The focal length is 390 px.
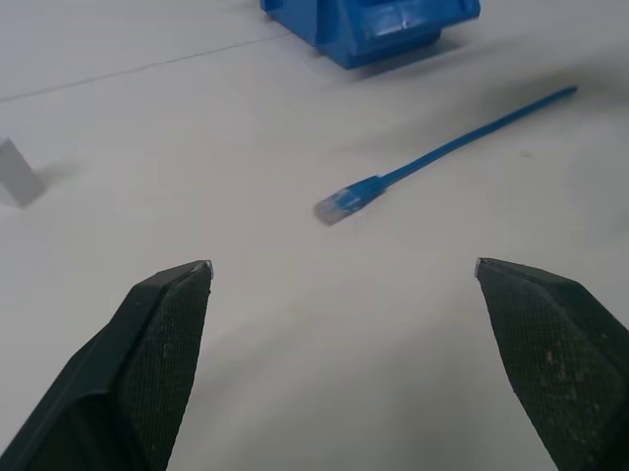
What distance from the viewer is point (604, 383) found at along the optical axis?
59 mm

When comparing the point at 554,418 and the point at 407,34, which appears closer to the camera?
the point at 554,418

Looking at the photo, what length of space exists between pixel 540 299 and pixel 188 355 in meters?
0.073

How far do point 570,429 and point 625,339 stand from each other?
1.8 cm

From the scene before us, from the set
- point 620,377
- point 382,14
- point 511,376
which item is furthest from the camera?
point 382,14

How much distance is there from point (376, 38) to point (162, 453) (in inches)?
11.22

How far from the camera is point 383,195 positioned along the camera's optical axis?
0.697ft

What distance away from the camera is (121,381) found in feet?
0.190

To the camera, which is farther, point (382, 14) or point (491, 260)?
point (382, 14)

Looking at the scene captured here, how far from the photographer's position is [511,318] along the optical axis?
0.282ft

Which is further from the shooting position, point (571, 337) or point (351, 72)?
point (351, 72)

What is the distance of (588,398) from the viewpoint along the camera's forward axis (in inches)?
2.45

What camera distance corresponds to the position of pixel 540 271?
3.34 inches

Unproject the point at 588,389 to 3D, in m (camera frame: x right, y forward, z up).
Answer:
(0.045, 0.062, -0.025)

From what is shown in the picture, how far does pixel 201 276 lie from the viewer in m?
0.095

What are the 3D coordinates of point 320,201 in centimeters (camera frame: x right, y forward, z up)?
(0.4, 20.9, 1.9)

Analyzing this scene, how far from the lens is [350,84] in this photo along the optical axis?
293mm

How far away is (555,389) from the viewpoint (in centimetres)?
7.0

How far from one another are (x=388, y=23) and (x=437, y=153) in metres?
0.116

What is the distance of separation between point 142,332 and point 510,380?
0.253ft

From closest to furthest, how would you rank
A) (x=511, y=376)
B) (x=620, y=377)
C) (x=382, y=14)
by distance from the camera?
1. (x=620, y=377)
2. (x=511, y=376)
3. (x=382, y=14)

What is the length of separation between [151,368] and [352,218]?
0.485 feet

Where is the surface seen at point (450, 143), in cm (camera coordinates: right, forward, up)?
(8.3, 23.5, 5.7)
